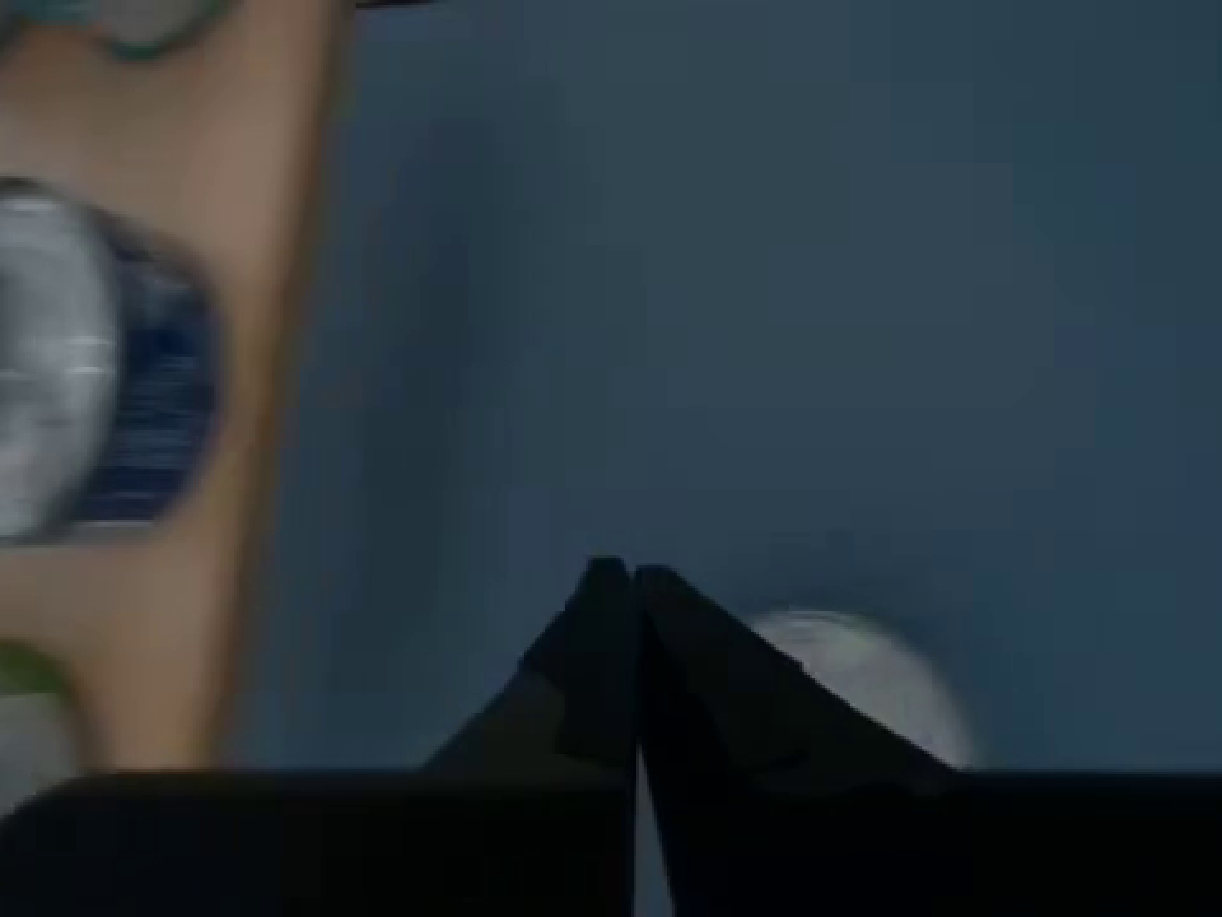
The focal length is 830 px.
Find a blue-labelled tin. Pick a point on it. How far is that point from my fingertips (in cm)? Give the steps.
Where the fingertips would meet: at (647, 610), depth: about 11.0 cm
Blue-labelled tin: at (52, 327), depth: about 18.0 cm
Ahead = object depth - fingertip depth = 18.0 - 11.0 = 7.0 cm
Right of the fingertips: about -12.4 cm
Down from the fingertips: about -5.0 cm
Straight-line distance = sqrt(ahead^2 + right^2 + down^2) = sqrt(7.0^2 + (-12.4)^2 + (-5.0)^2) = 15.1 cm
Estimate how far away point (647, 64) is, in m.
0.32
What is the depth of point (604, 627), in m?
0.09
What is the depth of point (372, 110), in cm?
37.0
